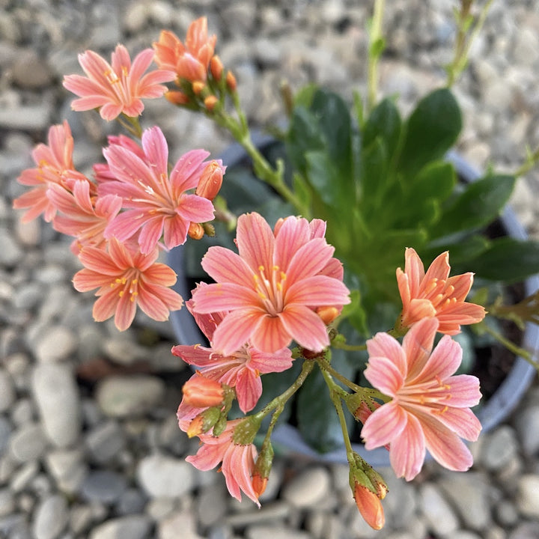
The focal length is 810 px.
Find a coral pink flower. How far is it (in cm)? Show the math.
Position in the image: (421, 400)
Endpoints: (412, 326), (441, 464)
Apparent size = √((441 − 412)² + (464 − 326)²) = 141 px
Physical size ≈ 3.0 cm
Distance from the camera = focal length × physical size ÷ apparent size = 810 × 3.0 ÷ 141 = 17.2 cm
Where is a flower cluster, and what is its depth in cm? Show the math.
Position in the image: (264, 272)
Endpoints: (66, 85), (470, 460)
Apparent size = √((470 − 66)² + (460 − 85)²) = 551 px
Physical size ≈ 12.4 cm
Distance from the camera = focal length × physical size ÷ apparent size = 810 × 12.4 ÷ 551 = 18.2 cm
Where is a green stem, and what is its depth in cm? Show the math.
Position in the image: (511, 346)
Endpoints: (481, 324), (538, 366)
Apparent size = √((538 − 481)² + (366 − 324)²) = 71 px
Physical size ≈ 2.0 cm
Distance from the camera = focal length × physical size ÷ apparent size = 810 × 2.0 ÷ 71 = 22.8 cm
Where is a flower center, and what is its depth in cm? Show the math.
Position in the image: (270, 288)
Endpoints: (263, 266), (276, 315)
Apparent size = √((276 − 263)² + (315 − 266)²) = 51 px
Physical size ≈ 1.1 cm
Distance from the camera = focal length × physical size ÷ apparent size = 810 × 1.1 ÷ 51 = 17.5 cm
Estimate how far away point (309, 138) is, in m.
0.26
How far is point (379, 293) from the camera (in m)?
0.27
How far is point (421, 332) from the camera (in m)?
0.17
